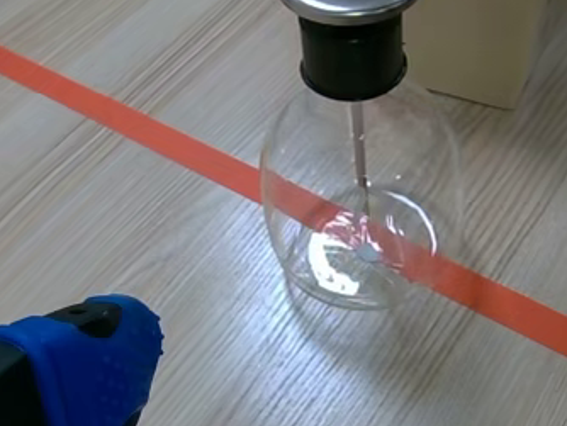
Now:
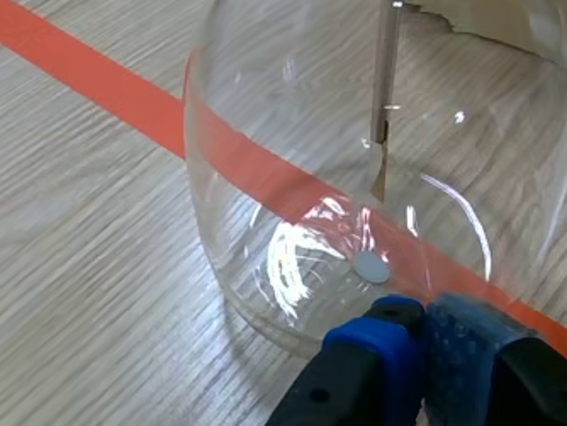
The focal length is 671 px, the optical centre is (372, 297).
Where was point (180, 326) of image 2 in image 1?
[263, 297]
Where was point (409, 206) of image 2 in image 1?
[389, 214]
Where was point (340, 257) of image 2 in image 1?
[350, 248]
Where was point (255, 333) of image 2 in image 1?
[307, 296]
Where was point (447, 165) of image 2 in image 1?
[408, 186]
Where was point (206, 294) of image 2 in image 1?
[276, 277]
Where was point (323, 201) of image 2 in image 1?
[336, 216]
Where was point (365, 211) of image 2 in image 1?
[363, 220]
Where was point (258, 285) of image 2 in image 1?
[305, 269]
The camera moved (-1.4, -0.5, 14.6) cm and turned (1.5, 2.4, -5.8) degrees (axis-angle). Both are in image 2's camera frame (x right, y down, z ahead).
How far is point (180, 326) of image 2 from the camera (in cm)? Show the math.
In image 1: (263, 297)
Lens distortion: small
Corrected for the turn = (263, 297) rotated by (-1.5, -2.4, 5.8) degrees = (234, 302)
Shift in x = 234 - 180 = 54 px
Pixels from centre = 234 - 372 = -138 px
Depth = (focal length * move right - pixels from centre * move ahead) / shift = (671 * (-1.4) - (-138) * 14.6) / 54 = (-939.4 - (-2014.8)) / 54 = 1075.4 / 54 = 19.9 cm
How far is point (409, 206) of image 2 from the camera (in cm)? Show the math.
In image 1: (389, 214)
Lens distortion: small
Corrected for the turn = (389, 214) rotated by (-1.5, -2.4, 5.8) degrees = (368, 233)
Shift in x = 368 - 409 = -41 px
Pixels from centre = 368 - 372 = -4 px
Depth = (focal length * move right - pixels from centre * move ahead) / shift = (671 * (-1.4) - (-4) * 14.6) / (-41) = (-939.4 - (-58.4)) / (-41) = -881 / (-41) = 21.5 cm
